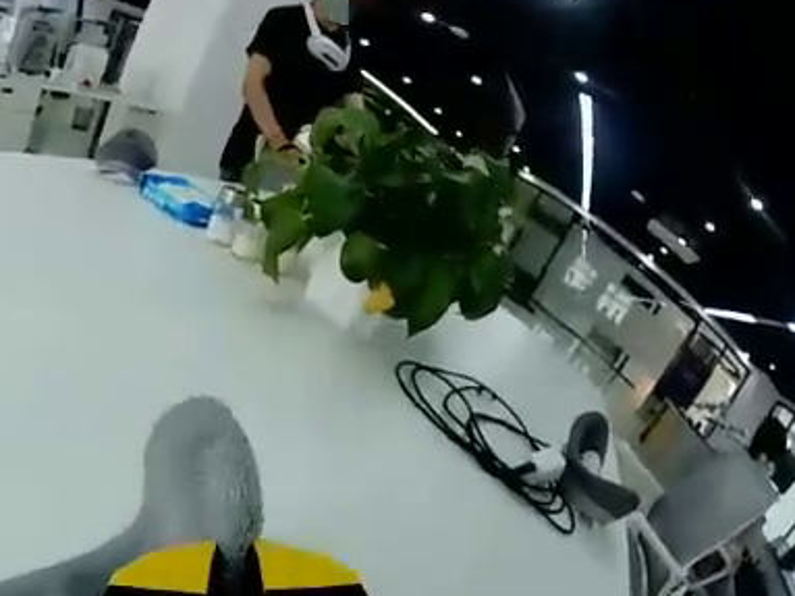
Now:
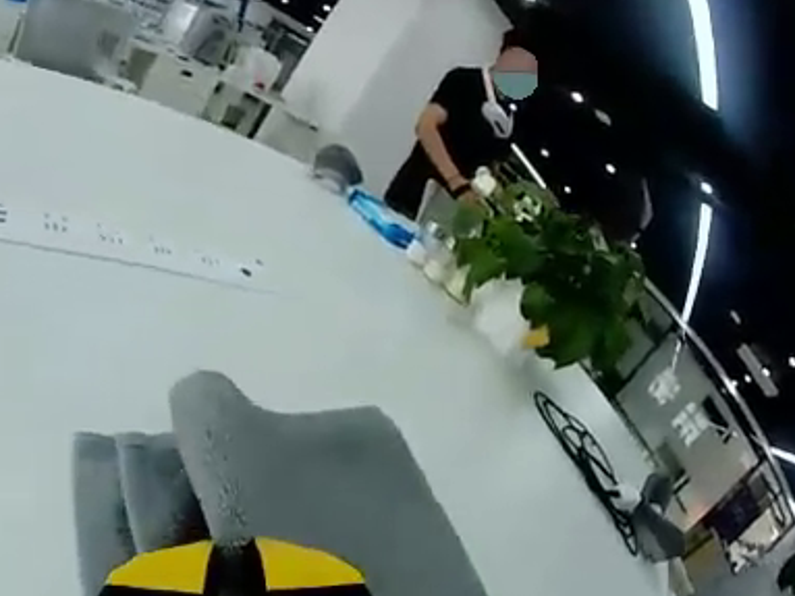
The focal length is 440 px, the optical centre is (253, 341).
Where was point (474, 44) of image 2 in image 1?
out of view
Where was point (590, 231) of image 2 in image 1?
[427, 149]
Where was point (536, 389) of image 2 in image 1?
[399, 359]
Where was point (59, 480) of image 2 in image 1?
out of view
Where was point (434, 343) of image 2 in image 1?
[199, 366]
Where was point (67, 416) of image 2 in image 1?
out of view
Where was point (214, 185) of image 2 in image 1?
out of view
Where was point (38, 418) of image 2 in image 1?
out of view
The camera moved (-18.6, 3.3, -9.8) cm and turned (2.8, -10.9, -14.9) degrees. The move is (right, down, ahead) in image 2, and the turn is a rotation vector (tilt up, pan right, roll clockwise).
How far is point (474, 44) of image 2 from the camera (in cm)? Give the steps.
Same point in image 1: out of view, so can't triangulate
Depth ≈ 242.3 cm
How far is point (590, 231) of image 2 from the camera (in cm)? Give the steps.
Same point in image 1: (427, 149)
Lens distortion: too large to triangulate
Depth ≈ 51.9 cm
